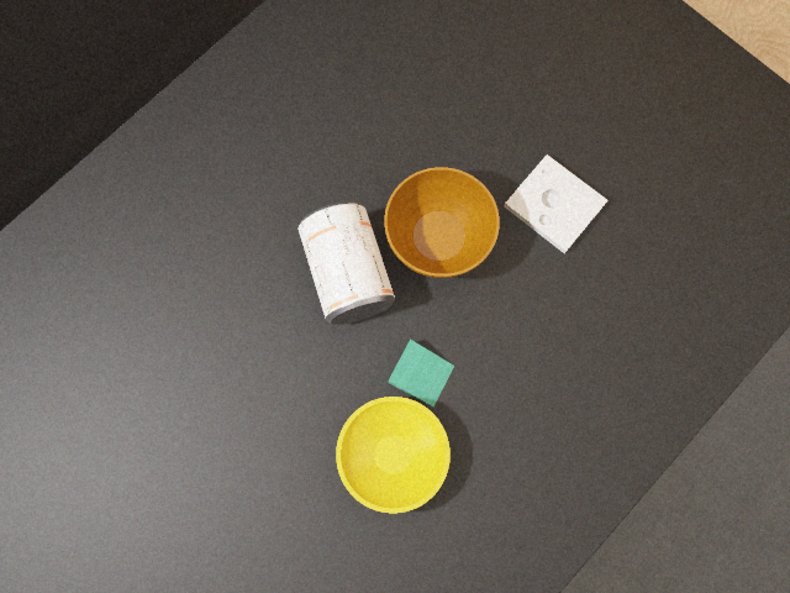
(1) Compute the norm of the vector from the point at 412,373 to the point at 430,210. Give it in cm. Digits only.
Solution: 18.2
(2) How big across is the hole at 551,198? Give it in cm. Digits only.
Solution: 2.2
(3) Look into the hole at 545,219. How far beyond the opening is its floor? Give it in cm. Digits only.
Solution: 0.6
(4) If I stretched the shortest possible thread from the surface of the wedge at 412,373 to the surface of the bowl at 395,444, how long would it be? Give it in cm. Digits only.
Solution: 1.7
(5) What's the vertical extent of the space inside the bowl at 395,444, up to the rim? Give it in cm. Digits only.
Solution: 2.8
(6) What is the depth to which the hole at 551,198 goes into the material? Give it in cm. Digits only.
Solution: 1.0
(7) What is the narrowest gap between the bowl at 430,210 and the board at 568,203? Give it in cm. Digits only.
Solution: 3.4
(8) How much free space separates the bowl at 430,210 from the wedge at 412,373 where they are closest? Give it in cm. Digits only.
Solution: 6.8
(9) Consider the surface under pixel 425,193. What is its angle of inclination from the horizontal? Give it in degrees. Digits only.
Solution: 53
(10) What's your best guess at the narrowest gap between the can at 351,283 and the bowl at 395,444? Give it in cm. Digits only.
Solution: 8.8
